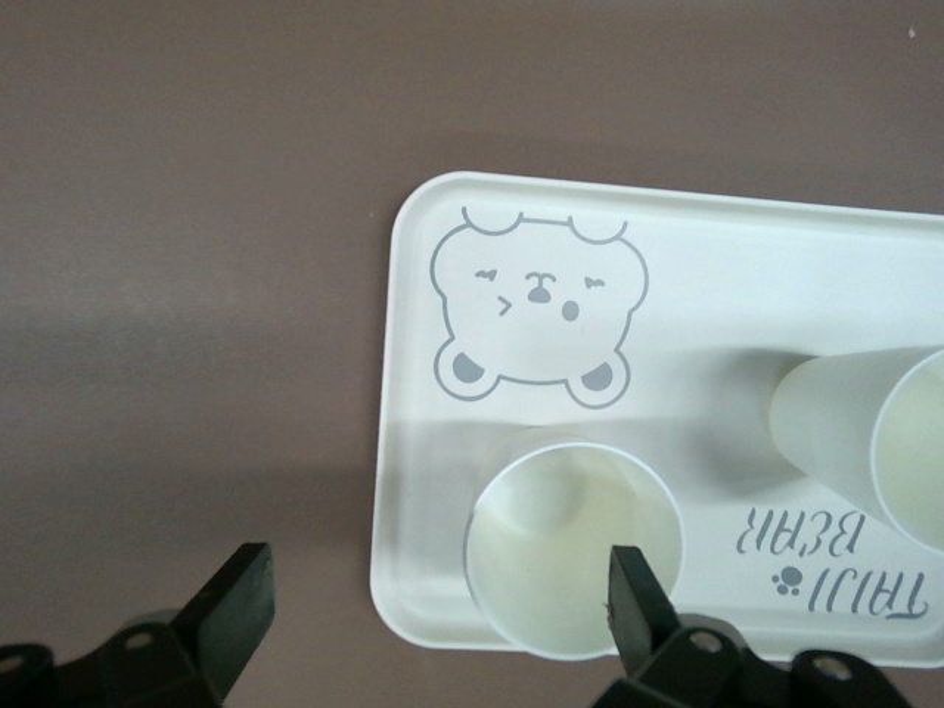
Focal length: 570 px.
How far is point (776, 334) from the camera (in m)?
0.28
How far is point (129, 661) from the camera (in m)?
0.10
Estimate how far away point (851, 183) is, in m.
0.28
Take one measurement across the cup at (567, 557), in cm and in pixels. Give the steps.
Actual span ≈ 9.4 cm
Opposite edges: (522, 648), (621, 451)
Span in pixels = √((621 - 522)² + (648 - 451)²) = 220 px
